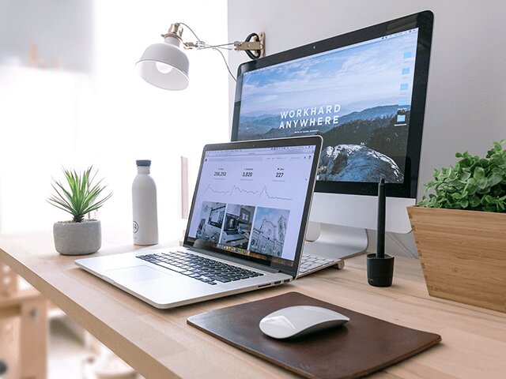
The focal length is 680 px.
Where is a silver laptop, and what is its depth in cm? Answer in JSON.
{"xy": [229, 226], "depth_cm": 128.7}
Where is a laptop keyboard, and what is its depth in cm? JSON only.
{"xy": [198, 267], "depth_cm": 119.1}
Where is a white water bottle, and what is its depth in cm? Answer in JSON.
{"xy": [145, 206], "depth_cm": 149.4}
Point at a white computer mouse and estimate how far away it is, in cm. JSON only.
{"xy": [300, 321], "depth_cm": 89.0}
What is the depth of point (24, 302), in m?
1.927
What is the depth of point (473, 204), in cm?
101.9
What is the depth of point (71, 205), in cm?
143.6
